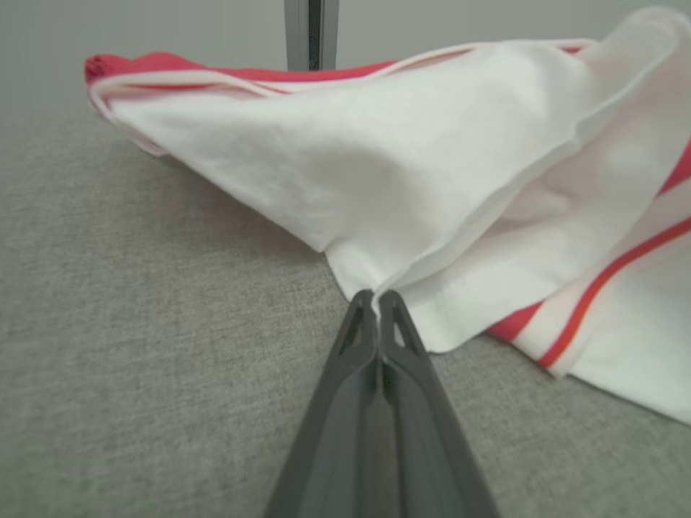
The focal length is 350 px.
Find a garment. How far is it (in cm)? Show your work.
Pixel: (474, 166)
Edge pixels: (441, 351), (548, 41)
Size in pixels = √((548 - 441)² + (351 - 41)²) = 328 px
True size ≈ 9.6 cm
Distance = focal length × true size / size in pixels = 350 × 9.6 / 328 = 10.2 cm
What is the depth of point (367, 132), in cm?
8.7
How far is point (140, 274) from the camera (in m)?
0.105
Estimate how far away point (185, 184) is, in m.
0.135
